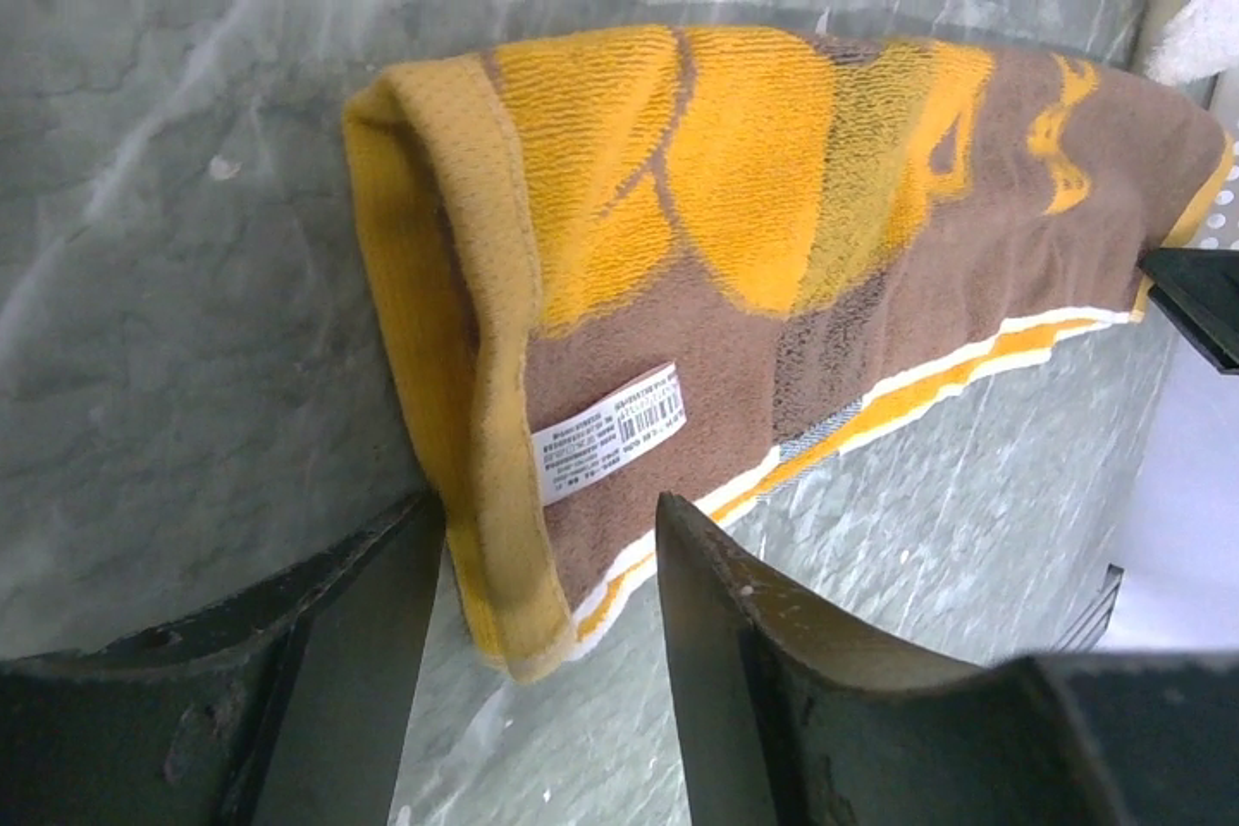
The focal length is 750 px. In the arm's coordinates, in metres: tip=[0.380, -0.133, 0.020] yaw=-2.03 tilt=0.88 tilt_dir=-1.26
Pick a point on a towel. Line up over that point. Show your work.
Towel: at (723, 233)
Going straight down, the gripper lands at: (542, 504)
Offset right in the image: about 0.059 m
Offset up in the image: about 0.050 m
Image right, in the arm's axes = (cos(yaw), sin(yaw)) = (cos(-2.03), sin(-2.03)) = (-0.443, -0.896)
Image up, in the arm's axes = (-sin(yaw), cos(yaw)) = (0.896, -0.443)
Move = offset right * image right + offset up * image up = 0.059 * (-0.443, -0.896) + 0.050 * (0.896, -0.443) = (0.019, -0.075) m
Goal = tip + move = (0.380, -0.133) + (0.019, -0.075) = (0.399, -0.208) m
Distance to move = sqrt(0.019^2 + (-0.075)^2) = 0.077 m
Lined up before the move (within 0.02 m)? 0.077 >= 0.02, so no
